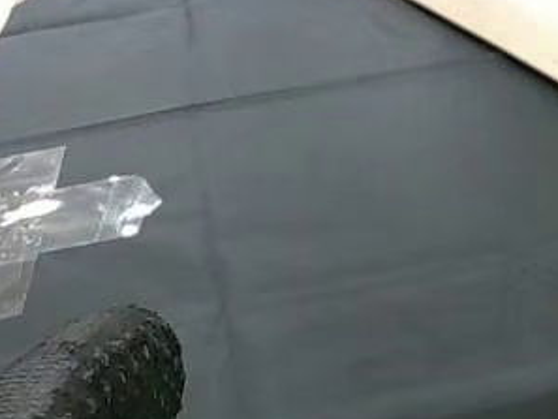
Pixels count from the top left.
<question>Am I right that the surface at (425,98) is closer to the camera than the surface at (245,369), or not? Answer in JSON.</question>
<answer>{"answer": false}</answer>
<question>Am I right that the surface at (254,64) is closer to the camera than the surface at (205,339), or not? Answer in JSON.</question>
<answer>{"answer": false}</answer>
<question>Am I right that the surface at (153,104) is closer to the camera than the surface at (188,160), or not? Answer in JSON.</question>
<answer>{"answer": false}</answer>
